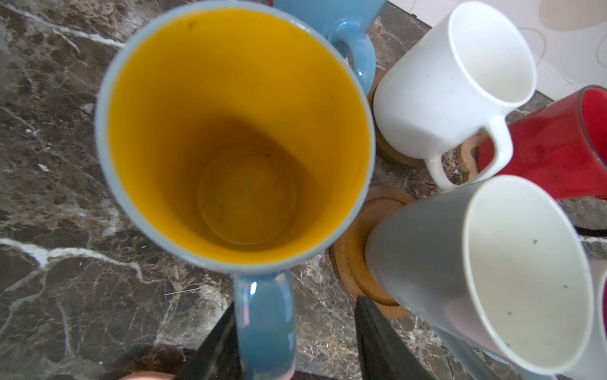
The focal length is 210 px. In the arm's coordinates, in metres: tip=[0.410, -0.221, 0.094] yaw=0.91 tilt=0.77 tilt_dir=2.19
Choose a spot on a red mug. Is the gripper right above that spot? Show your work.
Red mug: pixel (542, 151)
Spot straight below the gripper: (270, 285)
Gap right in the image ≈ 0.228 m
Gap up in the image ≈ 0.105 m
Image right, in the arm's axes = (cos(yaw), sin(yaw)) = (cos(0.91), sin(0.91)) = (0.614, 0.790)
Image up, in the arm's axes = (-sin(yaw), cos(yaw)) = (-0.790, 0.614)
Move = gap right * image right + gap up * image up = 0.228 * (0.614, 0.790) + 0.105 * (-0.790, 0.614) = (0.057, 0.245) m
Target = tip + move = (0.410, -0.221) + (0.057, 0.245) = (0.467, 0.024) m
Distance to move = sqrt(0.057^2 + 0.245^2) = 0.252 m
Lined up (within 0.02 m)? 0.252 >= 0.02, so no
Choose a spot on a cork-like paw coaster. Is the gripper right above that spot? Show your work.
Cork-like paw coaster: pixel (389, 153)
Spot straight below the gripper: (270, 285)
Gap right in the image ≈ 0.113 m
Gap up in the image ≈ 0.114 m
Image right, in the arm's axes = (cos(yaw), sin(yaw)) = (cos(0.91), sin(0.91)) = (0.614, 0.790)
Image up, in the arm's axes = (-sin(yaw), cos(yaw)) = (-0.790, 0.614)
Move = gap right * image right + gap up * image up = 0.113 * (0.614, 0.790) + 0.114 * (-0.790, 0.614) = (-0.021, 0.159) m
Target = tip + move = (0.410, -0.221) + (-0.021, 0.159) = (0.389, -0.062) m
Distance to move = sqrt((-0.021)^2 + 0.159^2) = 0.160 m
Lined up (within 0.02 m)? 0.160 >= 0.02, so no
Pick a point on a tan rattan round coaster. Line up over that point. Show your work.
Tan rattan round coaster: pixel (386, 199)
Spot straight below the gripper: (270, 285)
Gap right in the image ≈ 0.107 m
Gap up in the image ≈ 0.069 m
Image right, in the arm's axes = (cos(yaw), sin(yaw)) = (cos(0.91), sin(0.91)) = (0.614, 0.790)
Image up, in the arm's axes = (-sin(yaw), cos(yaw)) = (-0.790, 0.614)
Move = gap right * image right + gap up * image up = 0.107 * (0.614, 0.790) + 0.069 * (-0.790, 0.614) = (0.011, 0.127) m
Target = tip + move = (0.410, -0.221) + (0.011, 0.127) = (0.421, -0.094) m
Distance to move = sqrt(0.011^2 + 0.127^2) = 0.127 m
Lined up before moving (within 0.02 m)? 0.127 >= 0.02, so no
